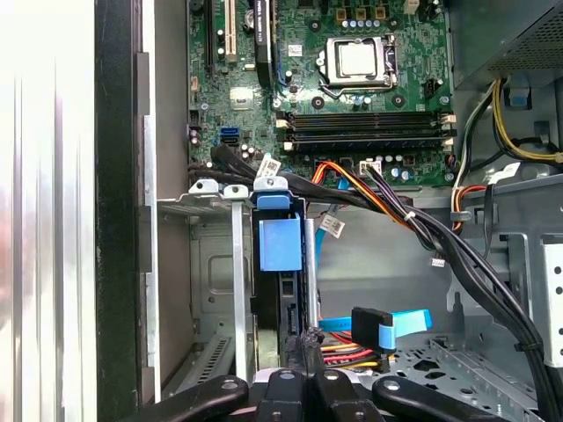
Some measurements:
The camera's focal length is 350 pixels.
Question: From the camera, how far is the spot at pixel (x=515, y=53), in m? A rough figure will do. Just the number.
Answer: 0.27

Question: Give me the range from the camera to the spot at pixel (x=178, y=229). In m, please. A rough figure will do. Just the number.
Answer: 0.29

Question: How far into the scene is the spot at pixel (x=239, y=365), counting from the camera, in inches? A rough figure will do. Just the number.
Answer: 7

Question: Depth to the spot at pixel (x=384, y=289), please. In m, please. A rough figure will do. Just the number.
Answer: 0.33

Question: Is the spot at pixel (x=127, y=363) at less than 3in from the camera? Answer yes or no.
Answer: No.

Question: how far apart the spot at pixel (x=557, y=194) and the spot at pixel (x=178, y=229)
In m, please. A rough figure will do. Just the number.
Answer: 0.26

